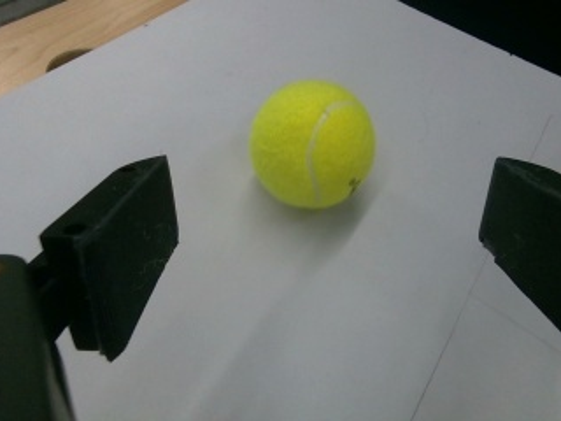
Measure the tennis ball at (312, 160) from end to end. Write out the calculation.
Actual size ≈ 6.2 cm
Endpoints: (312, 81), (312, 207)
Apparent size = 207 − 81 = 126 px
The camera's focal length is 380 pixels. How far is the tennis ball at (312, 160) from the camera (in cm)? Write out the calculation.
Depth = focal length × actual size ÷ apparent size = 380 × 6.2 ÷ 126 = 18.7 cm
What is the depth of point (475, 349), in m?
0.188
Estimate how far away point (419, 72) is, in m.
0.311
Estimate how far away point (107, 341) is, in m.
0.074
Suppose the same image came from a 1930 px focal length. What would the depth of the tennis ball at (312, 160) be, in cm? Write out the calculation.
Depth = focal length × actual size ÷ apparent size = 1930 × 6.2 ÷ 126 = 95.0 cm
